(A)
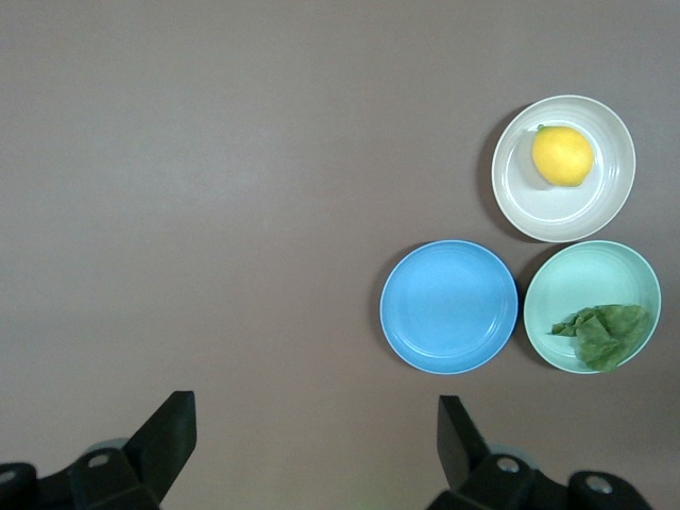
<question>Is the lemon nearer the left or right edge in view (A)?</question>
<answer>right</answer>
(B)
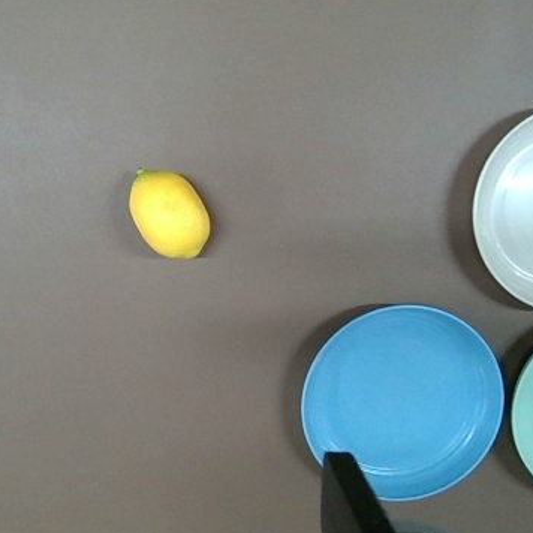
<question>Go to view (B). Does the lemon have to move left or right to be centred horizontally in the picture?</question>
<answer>right</answer>
